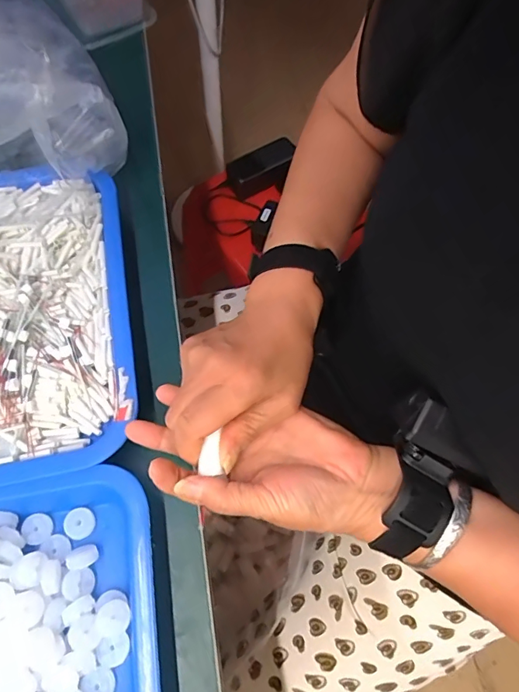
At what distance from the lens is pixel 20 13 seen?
0.47 metres

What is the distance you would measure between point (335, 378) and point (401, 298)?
84mm

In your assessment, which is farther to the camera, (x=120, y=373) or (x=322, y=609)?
(x=322, y=609)

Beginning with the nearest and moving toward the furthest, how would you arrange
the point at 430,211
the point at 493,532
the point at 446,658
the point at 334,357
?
the point at 493,532
the point at 430,211
the point at 334,357
the point at 446,658

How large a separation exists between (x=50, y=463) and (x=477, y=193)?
354 millimetres

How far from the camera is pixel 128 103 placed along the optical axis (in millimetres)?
652

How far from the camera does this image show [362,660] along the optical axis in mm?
437

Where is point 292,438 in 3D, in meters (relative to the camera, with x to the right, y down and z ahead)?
(0.023, 0.063, 0.306)

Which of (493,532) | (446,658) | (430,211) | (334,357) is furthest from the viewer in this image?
(446,658)

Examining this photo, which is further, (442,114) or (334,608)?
(334,608)

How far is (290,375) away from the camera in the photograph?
0.29 m

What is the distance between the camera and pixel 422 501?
0.873 feet

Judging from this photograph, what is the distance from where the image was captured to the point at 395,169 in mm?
316

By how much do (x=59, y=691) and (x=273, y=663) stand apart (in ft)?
0.88

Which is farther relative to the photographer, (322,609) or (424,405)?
(322,609)

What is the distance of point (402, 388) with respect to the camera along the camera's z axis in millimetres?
355

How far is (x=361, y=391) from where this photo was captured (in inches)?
14.47

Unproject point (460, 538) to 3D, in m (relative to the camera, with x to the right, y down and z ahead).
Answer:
(0.118, 0.113, 0.262)

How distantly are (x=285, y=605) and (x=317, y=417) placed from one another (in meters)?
0.30

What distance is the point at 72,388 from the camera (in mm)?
358

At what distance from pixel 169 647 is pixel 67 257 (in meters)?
0.32

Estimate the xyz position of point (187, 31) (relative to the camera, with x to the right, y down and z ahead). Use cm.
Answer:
(-15.9, -69.5, 98.4)

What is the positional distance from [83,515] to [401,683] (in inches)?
14.19
